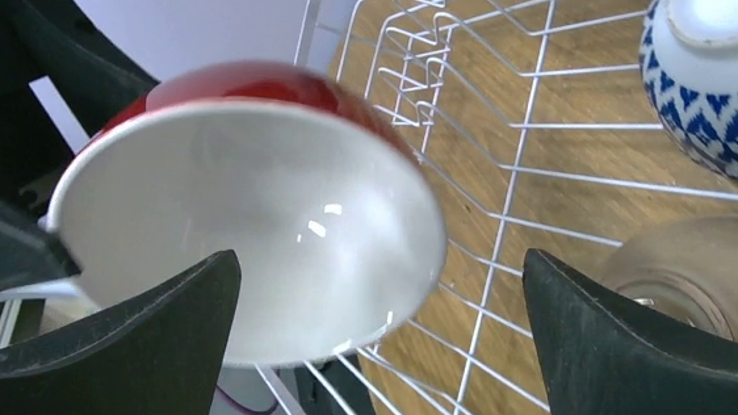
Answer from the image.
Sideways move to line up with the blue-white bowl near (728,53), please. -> 11.6 cm right
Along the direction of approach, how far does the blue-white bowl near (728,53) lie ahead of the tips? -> 6.4 cm
